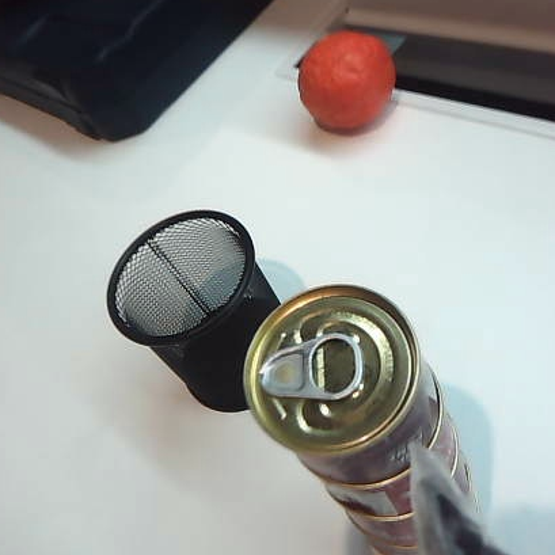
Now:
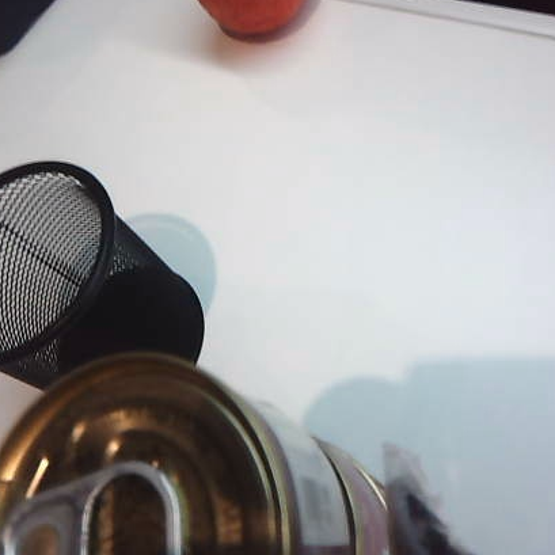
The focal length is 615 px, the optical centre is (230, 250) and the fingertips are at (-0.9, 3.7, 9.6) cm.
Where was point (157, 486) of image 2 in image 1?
[350, 343]
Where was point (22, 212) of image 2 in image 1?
[177, 246]
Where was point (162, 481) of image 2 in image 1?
[353, 341]
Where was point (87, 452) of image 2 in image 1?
[307, 332]
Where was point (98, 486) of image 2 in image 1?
[317, 343]
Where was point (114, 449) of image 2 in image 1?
[323, 330]
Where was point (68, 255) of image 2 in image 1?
[201, 284]
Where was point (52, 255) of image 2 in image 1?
[189, 282]
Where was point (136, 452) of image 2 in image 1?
[336, 331]
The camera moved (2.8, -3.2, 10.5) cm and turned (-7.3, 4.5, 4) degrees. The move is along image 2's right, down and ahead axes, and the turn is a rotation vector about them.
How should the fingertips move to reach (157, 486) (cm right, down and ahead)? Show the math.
In image 1: (350, 343)
Lens distortion: small
With the camera's turn undone = (350, 343) rotated by (7.3, -4.5, -4) degrees = (303, 257)
Disparity in y = 257 - 486 = -229 px
Pixels from centre = 257 - 250 = 7 px
Depth = (focal length * move down - pixels from centre * move ahead) / disparity = (615 * (-3.2) - 7 * 10.5) / (-229) = (-1968 - 73.5) / (-229) = -2041.5 / (-229) = 8.9 cm
Right of the camera = (x - centre x) * depth / focal length = (157 - 230) * 8.9 / 615 = -1.1 cm
Down from the camera = (y - centre y) * depth / focal length = (486 - 250) * 8.9 / 615 = 3.4 cm
Offset = (right, down, depth) - fingertips = (-1.1, 3.4, 8.9) - (-0.9, 3.7, 9.6) = (-0.2, -0.3, -0.7) cm
Would the fingertips close on that exact spot? yes
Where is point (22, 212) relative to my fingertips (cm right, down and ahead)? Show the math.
In image 1: (177, 246)
Lens distortion: small
With the camera's turn undone = (177, 246) rotated by (7.3, -4.5, -4) degrees = (124, 172)
Disparity in x = 124 - 22 = 102 px
Pixels from centre = 124 - 230 = -106 px
Depth = (focal length * move right - pixels from centre * move ahead) / disparity = (615 * 2.8 - (-106) * 10.5) / 102 = (1722 - (-1113)) / 102 = 2835 / 102 = 27.8 cm
Right of the camera = (x - centre x) * depth / focal length = (22 - 230) * 27.8 / 615 = -9.4 cm
Down from the camera = (y - centre y) * depth / focal length = (212 - 250) * 27.8 / 615 = -1.7 cm
Offset = (right, down, depth) - fingertips = (-9.4, -1.7, 27.8) - (-0.9, 3.7, 9.6) = (-8.5, -5.4, 18.2) cm
Would the fingertips close on that exact spot? no
